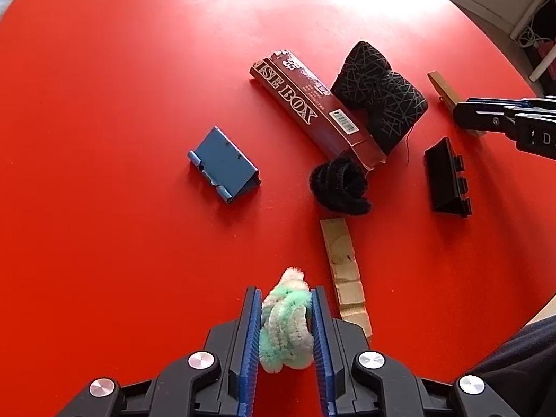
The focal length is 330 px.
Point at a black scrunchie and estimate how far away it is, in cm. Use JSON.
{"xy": [339, 183], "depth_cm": 13.6}
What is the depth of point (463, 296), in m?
0.146
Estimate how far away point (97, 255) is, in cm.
12.6
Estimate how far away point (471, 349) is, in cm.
13.5
